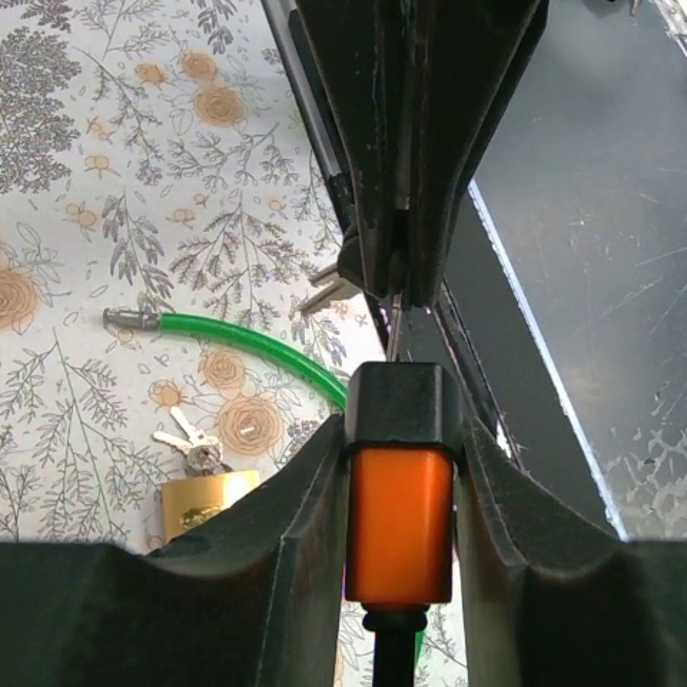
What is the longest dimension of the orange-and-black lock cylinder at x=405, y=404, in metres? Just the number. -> 0.041
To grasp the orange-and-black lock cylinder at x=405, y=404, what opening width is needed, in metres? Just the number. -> 0.017
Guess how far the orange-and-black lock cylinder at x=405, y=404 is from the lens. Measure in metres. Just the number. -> 0.110
